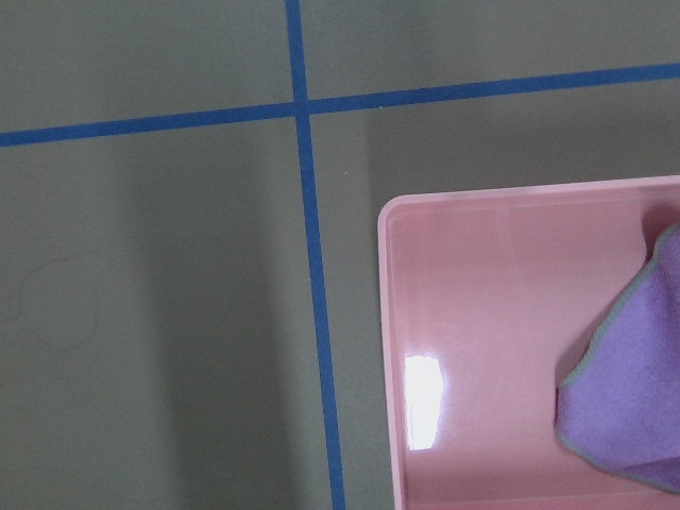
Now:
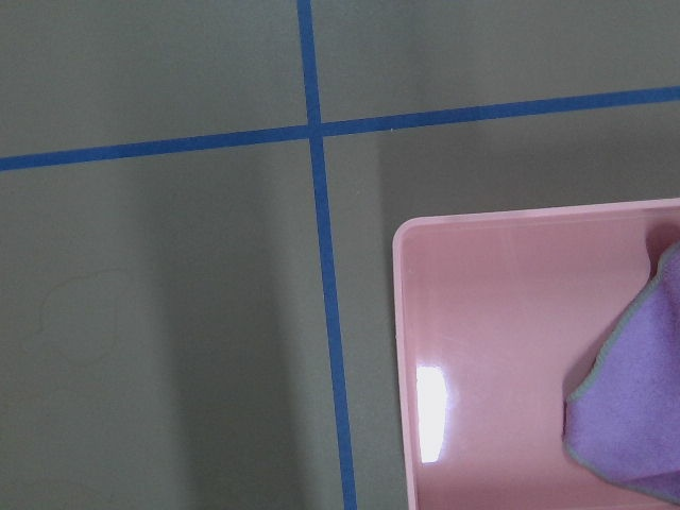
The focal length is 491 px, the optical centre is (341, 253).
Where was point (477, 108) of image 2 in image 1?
[469, 85]
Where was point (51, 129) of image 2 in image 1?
[29, 106]
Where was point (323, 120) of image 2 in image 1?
[309, 97]
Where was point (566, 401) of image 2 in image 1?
[558, 387]
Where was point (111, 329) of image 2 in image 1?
[92, 313]
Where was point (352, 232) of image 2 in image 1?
[339, 213]
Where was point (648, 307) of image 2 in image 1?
[644, 291]
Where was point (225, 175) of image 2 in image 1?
[209, 154]
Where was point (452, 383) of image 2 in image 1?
[441, 368]
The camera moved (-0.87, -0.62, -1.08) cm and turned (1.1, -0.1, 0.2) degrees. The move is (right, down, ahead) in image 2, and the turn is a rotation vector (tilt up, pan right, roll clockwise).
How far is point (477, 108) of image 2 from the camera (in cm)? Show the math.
In image 1: (469, 85)
Lens distortion: small
Without the rotation = (469, 85) rotated by (-1.1, 0.1, -0.2) degrees = (469, 95)
Parallax in y = 95 - 108 = -13 px
Pixels from centre = 95 - 253 = -158 px
Depth = (focal length × move down - pixels from centre × move ahead) / parallax = (491 × (-0.62) - (-158) × (-1.08)) / (-13) = (-304.42 - 170.64) / (-13) = -475.06 / (-13) = 36.5 cm
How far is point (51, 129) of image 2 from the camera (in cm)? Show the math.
In image 1: (29, 106)
Lens distortion: small
Without the rotation = (29, 106) rotated by (-1.1, 0.1, -0.2) degrees = (31, 117)
Parallax in x = 31 - 51 = -20 px
Pixels from centre = 31 - 341 = -310 px
Depth = (focal length × move right - pixels from centre × move ahead) / parallax = (491 × (-0.87) - (-310) × (-1.08)) / (-20) = (-427.17 - 334.8) / (-20) = -761.97 / (-20) = 38.1 cm
